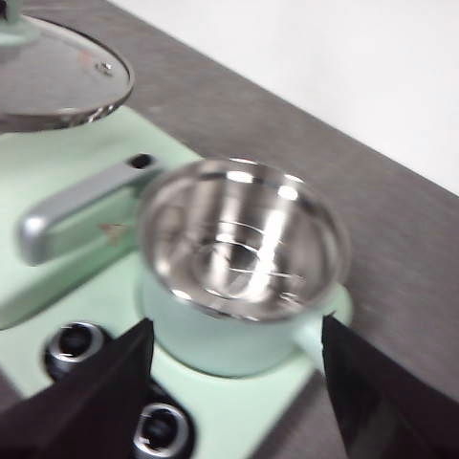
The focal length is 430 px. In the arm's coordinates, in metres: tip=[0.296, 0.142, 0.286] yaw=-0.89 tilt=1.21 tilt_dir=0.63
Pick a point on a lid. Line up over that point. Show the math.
Lid: pixel (13, 72)
Going straight down, the gripper lands: below the picture
Error right in the picture ≈ -0.165 m
Error up in the picture ≈ 0.254 m
Picture right, in the arm's axes = (cos(yaw), sin(yaw)) = (cos(-0.89), sin(-0.89)) = (0.629, -0.777)
Picture up, in the arm's axes = (-sin(yaw), cos(yaw)) = (0.777, 0.629)
Move = error right × picture right + error up × picture up = -0.165 × (0.629, -0.777) + 0.254 × (0.777, 0.629) = (0.094, 0.288) m
Target = tip + move = (0.296, 0.142) + (0.094, 0.288) = (0.390, 0.430) m
Length of the move = √(0.094² + 0.288²) = 0.303 m
Already lined up (within 0.02 m)? 0.303 ≥ 0.02, so no
